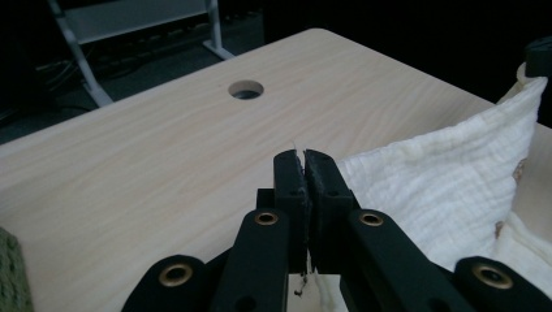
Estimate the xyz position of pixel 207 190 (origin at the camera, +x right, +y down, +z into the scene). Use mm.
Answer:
(-67, 33, 276)

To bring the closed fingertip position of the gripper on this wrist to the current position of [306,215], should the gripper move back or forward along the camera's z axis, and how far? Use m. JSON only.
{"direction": "back", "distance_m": 0.032}

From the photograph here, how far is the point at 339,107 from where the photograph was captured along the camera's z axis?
0.376 m

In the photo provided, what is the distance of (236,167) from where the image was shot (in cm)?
29.8

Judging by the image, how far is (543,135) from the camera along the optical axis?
1.153ft

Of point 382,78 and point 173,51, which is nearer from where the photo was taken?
point 382,78

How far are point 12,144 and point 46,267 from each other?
0.169m

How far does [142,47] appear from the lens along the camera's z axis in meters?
1.827

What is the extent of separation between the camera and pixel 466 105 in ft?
1.281

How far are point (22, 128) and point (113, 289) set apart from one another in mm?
1525

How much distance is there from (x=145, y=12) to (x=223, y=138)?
1.463 metres

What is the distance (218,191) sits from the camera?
275mm

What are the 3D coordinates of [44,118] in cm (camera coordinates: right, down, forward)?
(-110.9, -17.9, 134.3)

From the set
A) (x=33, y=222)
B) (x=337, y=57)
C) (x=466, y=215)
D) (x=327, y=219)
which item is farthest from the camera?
(x=337, y=57)

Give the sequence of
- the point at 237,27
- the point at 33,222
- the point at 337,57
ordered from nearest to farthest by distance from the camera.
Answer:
the point at 33,222 < the point at 337,57 < the point at 237,27

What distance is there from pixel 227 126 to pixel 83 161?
0.155 meters

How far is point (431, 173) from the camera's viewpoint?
204 millimetres

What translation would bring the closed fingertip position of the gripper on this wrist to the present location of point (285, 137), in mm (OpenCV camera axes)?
(2, -30, 219)

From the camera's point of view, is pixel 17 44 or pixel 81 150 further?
pixel 17 44

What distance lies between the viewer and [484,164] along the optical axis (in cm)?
21.6

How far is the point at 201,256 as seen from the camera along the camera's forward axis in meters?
0.231

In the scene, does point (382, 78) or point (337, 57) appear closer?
point (382, 78)

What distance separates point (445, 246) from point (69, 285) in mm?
283

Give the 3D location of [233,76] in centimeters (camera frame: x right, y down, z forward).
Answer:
(-6.3, -11.9, 42.0)

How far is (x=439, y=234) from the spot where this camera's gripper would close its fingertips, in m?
0.153

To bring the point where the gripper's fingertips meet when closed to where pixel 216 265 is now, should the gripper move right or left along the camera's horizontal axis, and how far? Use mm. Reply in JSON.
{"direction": "left", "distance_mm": 23}

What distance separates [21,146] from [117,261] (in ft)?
0.640
